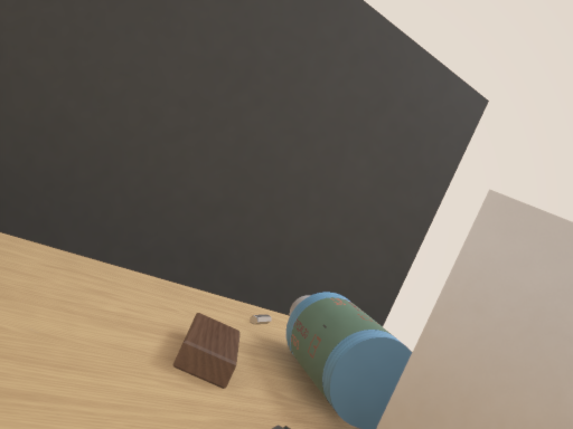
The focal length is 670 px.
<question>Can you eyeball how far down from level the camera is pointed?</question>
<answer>2 degrees</answer>
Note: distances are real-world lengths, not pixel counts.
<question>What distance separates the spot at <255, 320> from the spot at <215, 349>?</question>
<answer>8 inches</answer>
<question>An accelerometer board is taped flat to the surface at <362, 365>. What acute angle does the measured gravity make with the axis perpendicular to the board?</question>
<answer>90 degrees</answer>
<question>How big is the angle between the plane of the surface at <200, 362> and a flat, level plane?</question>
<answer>90 degrees</answer>
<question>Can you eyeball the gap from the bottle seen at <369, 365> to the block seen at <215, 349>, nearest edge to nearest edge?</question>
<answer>2 inches</answer>
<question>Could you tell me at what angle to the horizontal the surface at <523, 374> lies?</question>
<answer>90 degrees</answer>
